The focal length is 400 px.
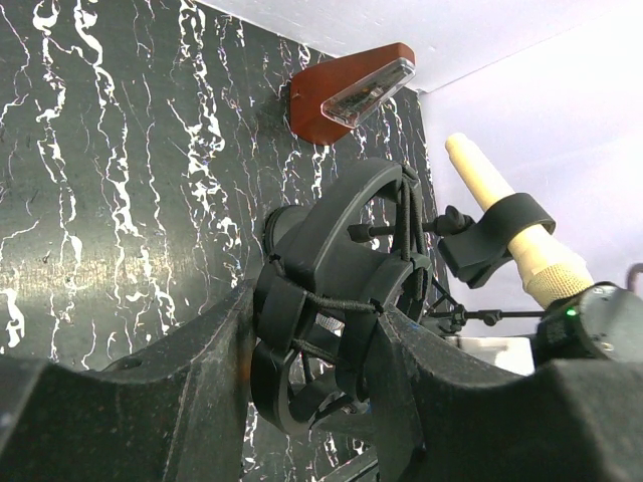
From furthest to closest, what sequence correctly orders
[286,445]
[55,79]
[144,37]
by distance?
[286,445] → [144,37] → [55,79]

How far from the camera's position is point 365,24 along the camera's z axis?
66.6 cm

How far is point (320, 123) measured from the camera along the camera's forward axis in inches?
24.22

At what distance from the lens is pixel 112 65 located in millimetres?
452

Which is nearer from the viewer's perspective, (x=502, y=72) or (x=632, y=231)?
(x=632, y=231)

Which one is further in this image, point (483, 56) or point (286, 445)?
point (483, 56)

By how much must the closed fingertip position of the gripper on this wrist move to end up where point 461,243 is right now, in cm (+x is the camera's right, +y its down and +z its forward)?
(14.7, -1.9, 23.7)

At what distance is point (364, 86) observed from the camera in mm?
561

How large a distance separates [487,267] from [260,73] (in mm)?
445

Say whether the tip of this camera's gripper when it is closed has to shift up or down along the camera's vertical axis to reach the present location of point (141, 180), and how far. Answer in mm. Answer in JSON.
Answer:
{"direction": "up", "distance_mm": 93}

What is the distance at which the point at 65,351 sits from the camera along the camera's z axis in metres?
0.381

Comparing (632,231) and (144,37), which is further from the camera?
(632,231)

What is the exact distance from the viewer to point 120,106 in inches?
17.79

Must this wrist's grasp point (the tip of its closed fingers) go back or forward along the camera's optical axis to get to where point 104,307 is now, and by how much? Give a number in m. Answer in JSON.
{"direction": "forward", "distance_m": 0.262}

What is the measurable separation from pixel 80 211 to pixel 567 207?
0.828 m

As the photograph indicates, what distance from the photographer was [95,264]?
16.19 inches

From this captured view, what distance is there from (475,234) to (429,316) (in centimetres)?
46.3

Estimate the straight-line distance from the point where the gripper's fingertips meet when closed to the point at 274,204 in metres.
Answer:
0.453

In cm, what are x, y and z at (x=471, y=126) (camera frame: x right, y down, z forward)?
(36.3, -27.2, 90.1)

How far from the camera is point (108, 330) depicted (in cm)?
41.0

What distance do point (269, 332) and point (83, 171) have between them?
0.410m

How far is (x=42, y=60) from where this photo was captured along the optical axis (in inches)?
15.87

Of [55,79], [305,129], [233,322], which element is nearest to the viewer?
[233,322]

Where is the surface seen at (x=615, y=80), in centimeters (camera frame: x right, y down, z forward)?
(55.1, -29.9, 71.1)

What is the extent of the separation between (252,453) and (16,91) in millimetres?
466

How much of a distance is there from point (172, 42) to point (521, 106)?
27.54 inches

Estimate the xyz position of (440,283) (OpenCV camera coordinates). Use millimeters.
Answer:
(285, 89, 885)
